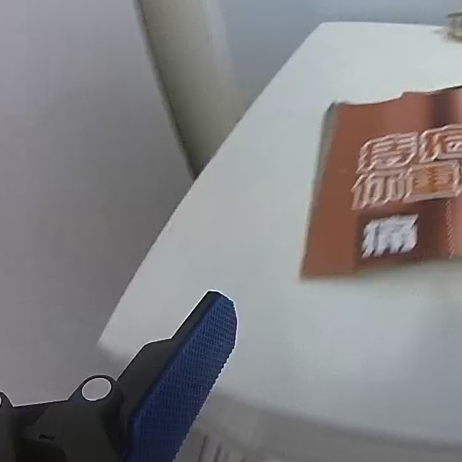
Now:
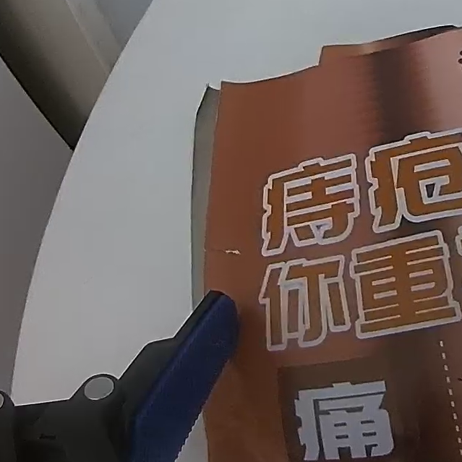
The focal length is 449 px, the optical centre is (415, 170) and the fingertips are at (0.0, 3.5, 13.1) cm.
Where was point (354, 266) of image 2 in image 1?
[408, 174]
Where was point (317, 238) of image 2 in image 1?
[390, 164]
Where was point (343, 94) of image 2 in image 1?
[412, 111]
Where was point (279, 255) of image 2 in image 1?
[367, 171]
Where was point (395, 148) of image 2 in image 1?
[437, 131]
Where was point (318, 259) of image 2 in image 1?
[389, 172]
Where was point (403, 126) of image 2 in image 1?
[443, 123]
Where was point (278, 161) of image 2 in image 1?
[372, 135]
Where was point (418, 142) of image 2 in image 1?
[450, 128]
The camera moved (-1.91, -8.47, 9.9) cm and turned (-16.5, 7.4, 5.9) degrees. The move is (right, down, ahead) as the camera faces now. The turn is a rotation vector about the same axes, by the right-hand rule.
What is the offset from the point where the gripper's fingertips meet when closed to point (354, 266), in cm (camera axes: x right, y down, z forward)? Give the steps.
Match in image 1: (408, 174)
Lens distortion: small
With the camera's turn undone = (408, 174) rotated by (16.5, -7.4, -5.9) degrees = (341, 45)
Parallax in y = 45 - 266 = -221 px
Pixels from centre = 45 - 170 = -125 px
Depth = (focal length * move down - pixels from centre * move ahead) / parallax = (449 * (-8.47) - (-125) * 9.9) / (-221) = (-3803.03 - (-1237.5)) / (-221) = -2565.53 / (-221) = 11.6 cm
Right of the camera = (x - centre x) * depth / focal length = (354 - 415) * 11.6 / 449 = -1.6 cm
Down from the camera = (y - centre y) * depth / focal length = (266 - 170) * 11.6 / 449 = 2.5 cm
Offset = (right, down, depth) - fingertips = (-1.6, 2.5, 11.6) - (0.0, 3.5, 13.1) = (-1.6, -1.0, -1.5) cm
If I closed now, would that point be between the fingertips? maybe
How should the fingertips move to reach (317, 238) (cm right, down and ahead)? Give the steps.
Match in image 1: (390, 164)
Lens distortion: small
With the camera's turn undone = (390, 164) rotated by (16.5, -7.4, -5.9) degrees = (321, 35)
Parallax in y = 35 - 238 = -203 px
Pixels from centre = 35 - 170 = -135 px
Depth = (focal length * move down - pixels from centre * move ahead) / parallax = (449 * (-8.47) - (-135) * 9.9) / (-203) = (-3803.03 - (-1336.5)) / (-203) = -2466.53 / (-203) = 12.2 cm
Right of the camera = (x - centre x) * depth / focal length = (317 - 415) * 12.2 / 449 = -2.7 cm
Down from the camera = (y - centre y) * depth / focal length = (238 - 170) * 12.2 / 449 = 1.8 cm
Offset = (right, down, depth) - fingertips = (-2.7, 1.8, 12.2) - (0.0, 3.5, 13.1) = (-2.7, -1.7, -0.9) cm
If I closed now, would that point be between the fingertips? maybe
